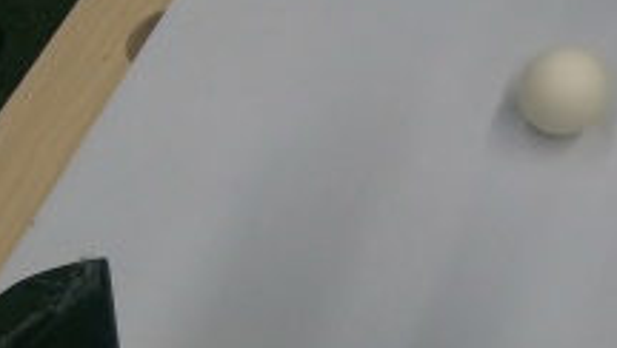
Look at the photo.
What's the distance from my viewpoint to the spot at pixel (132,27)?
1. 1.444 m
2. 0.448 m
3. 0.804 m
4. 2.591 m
2.

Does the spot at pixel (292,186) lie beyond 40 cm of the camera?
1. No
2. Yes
1.

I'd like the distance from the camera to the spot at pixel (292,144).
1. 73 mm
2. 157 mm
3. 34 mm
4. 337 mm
4.

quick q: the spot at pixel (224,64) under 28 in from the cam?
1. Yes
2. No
1.

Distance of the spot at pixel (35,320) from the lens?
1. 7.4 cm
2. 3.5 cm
1.

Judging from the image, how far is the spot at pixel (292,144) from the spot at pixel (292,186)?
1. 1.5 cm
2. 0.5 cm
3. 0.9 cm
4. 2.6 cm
4.

